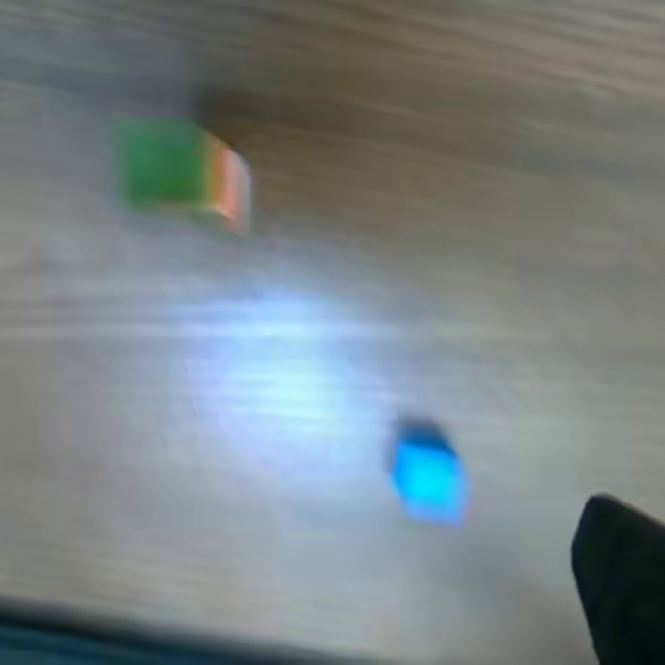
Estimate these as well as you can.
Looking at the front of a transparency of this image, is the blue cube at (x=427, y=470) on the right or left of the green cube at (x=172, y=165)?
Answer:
right
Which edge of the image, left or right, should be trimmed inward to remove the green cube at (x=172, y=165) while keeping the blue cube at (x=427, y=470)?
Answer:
left
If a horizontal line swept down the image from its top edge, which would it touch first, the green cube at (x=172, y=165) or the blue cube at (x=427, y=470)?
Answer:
the green cube
